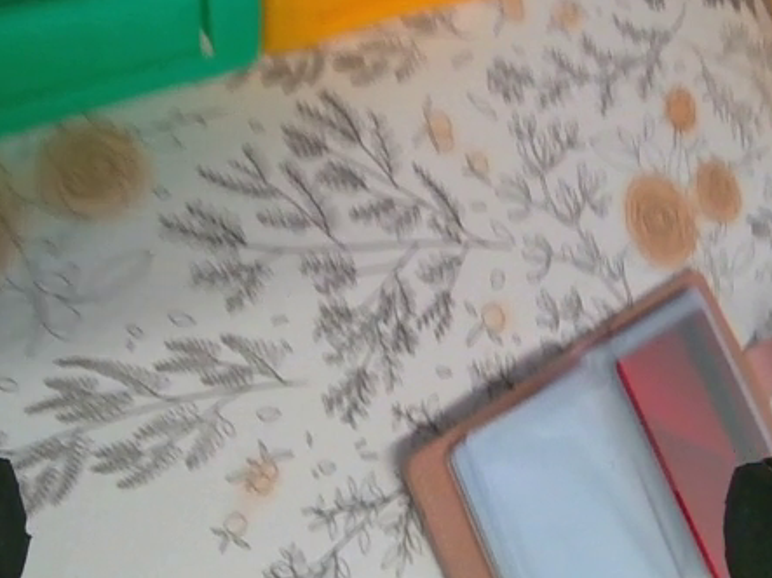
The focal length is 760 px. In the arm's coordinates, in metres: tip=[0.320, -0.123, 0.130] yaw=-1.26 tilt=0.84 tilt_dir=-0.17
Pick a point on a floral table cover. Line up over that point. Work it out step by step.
Floral table cover: pixel (196, 387)
Going straight down, the gripper lands at: (170, 474)
Offset right in the image ≈ 0.006 m
Offset up in the image ≈ 0.023 m
Image right, in the arm's axes = (cos(yaw), sin(yaw)) = (cos(-1.26), sin(-1.26)) = (0.306, -0.952)
Image up, in the arm's axes = (-sin(yaw), cos(yaw)) = (0.952, 0.306)
Move = offset right × image right + offset up × image up = 0.006 × (0.306, -0.952) + 0.023 × (0.952, 0.306) = (0.024, 0.001) m
Goal = tip + move = (0.320, -0.123) + (0.024, 0.001) = (0.344, -0.122) m
Distance to move = √(0.024² + 0.001²) = 0.024 m
Lined up before moving (within 0.02 m)? 0.024 ≥ 0.02, so no
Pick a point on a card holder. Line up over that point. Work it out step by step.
Card holder: pixel (596, 491)
Going straight down, the gripper lands at: (170, 474)
Offset right in the image ≈ 0.138 m
Offset up in the image ≈ -0.009 m
Image right, in the arm's axes = (cos(yaw), sin(yaw)) = (cos(-1.26), sin(-1.26)) = (0.306, -0.952)
Image up, in the arm's axes = (-sin(yaw), cos(yaw)) = (0.952, 0.306)
Move = offset right × image right + offset up × image up = 0.138 × (0.306, -0.952) + (-0.009) × (0.952, 0.306) = (0.034, -0.134) m
Goal = tip + move = (0.320, -0.123) + (0.034, -0.134) = (0.354, -0.257) m
Distance to move = √(0.034² + (-0.134)²) = 0.138 m
Lined up before moving (within 0.02 m)? 0.138 ≥ 0.02, so no
